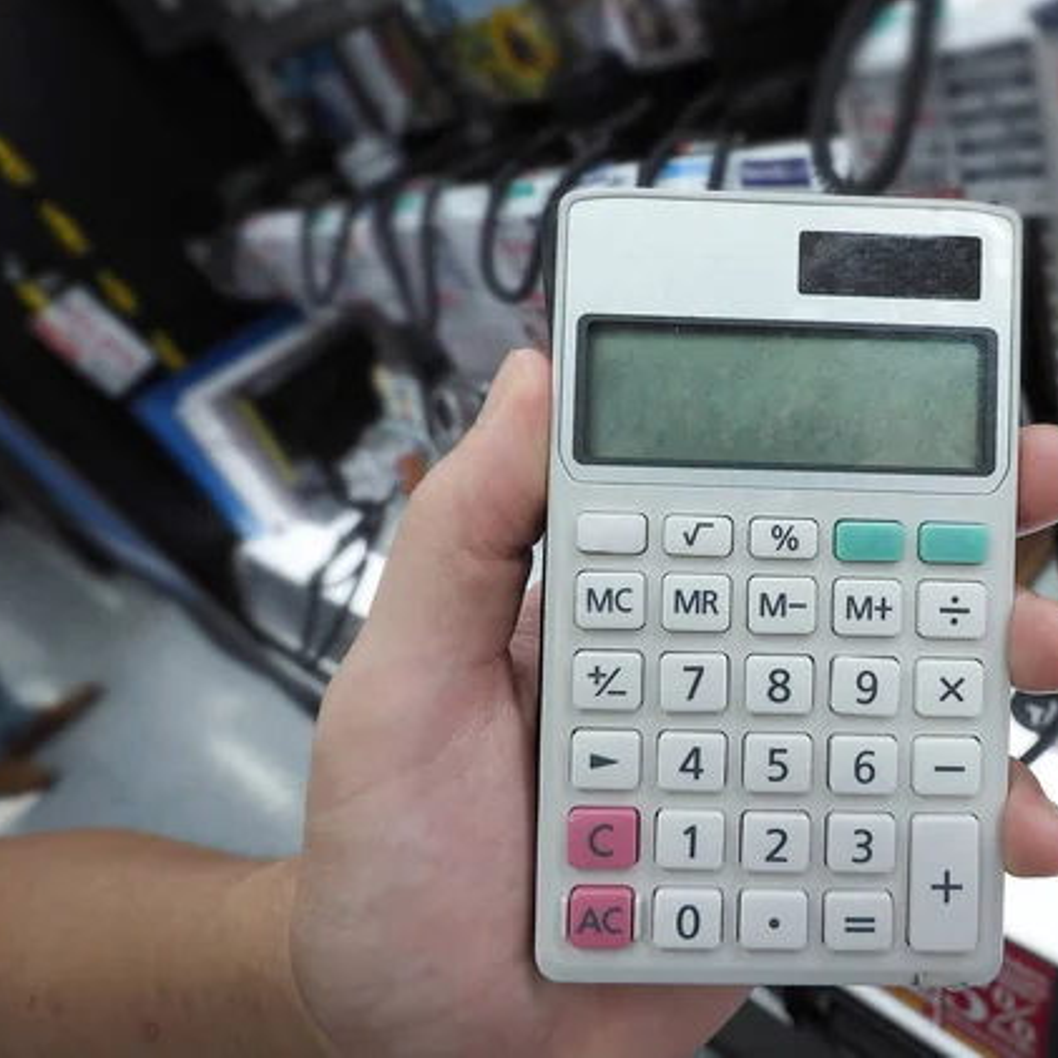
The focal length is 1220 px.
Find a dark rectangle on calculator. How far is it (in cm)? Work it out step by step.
Position in the image: (890, 267)
Edge pixels: (800, 262), (978, 270)
Apparent size = √((978 - 800)² + (270 - 262)²) = 178 px
Real size ≈ 2.7 cm
Distance from the camera = focal length × real size / apparent size = 1220 × 2.7 / 178 = 18.5 cm
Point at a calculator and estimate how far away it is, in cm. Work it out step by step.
Position in the image: (777, 591)
Edge pixels: (770, 983), (792, 199)
Apparent size = √((792 - 770)² + (983 - 199)²) = 784 px
Real size ≈ 12.1 cm
Distance from the camera = focal length × real size / apparent size = 1220 × 12.1 / 784 = 18.8 cm
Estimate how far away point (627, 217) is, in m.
0.187
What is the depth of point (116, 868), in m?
0.241
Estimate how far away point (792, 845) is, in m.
0.187
